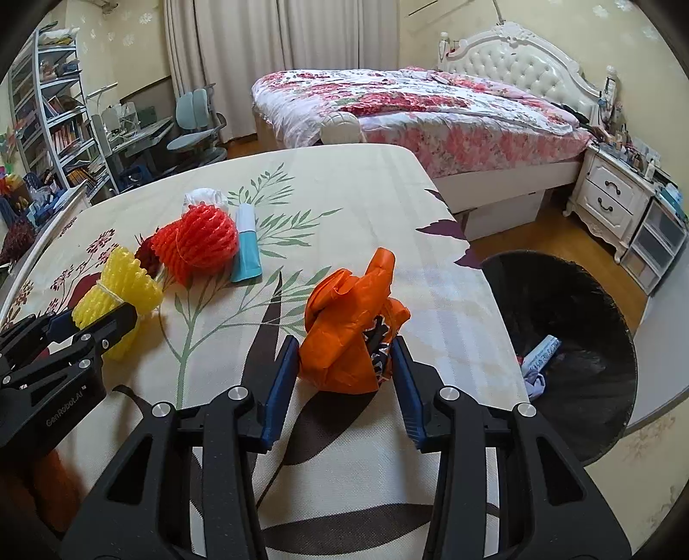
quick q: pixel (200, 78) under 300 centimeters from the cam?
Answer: Yes.
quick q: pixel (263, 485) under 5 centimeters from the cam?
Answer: No.
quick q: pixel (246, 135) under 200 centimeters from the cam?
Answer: No.
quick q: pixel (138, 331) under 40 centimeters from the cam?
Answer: Yes.
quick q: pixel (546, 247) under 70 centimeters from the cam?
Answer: No.
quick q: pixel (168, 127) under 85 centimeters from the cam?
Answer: No.
